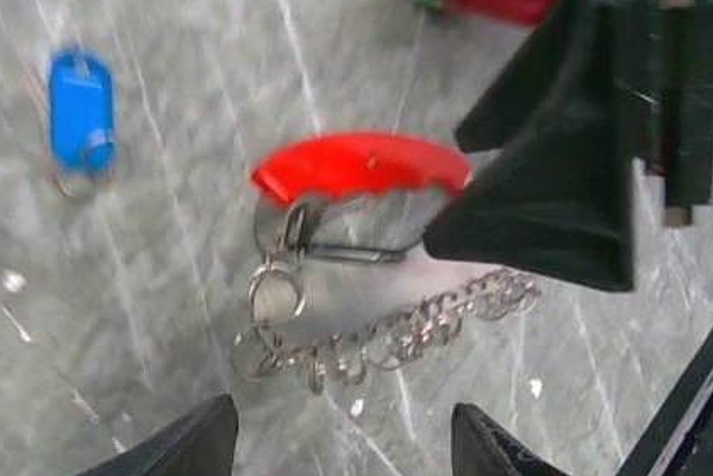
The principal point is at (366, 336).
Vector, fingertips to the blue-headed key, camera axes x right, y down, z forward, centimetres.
[-10.1, -11.3, 9.9]

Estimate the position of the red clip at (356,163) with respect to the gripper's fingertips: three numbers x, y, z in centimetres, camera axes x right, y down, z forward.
[0.1, -9.4, 14.5]

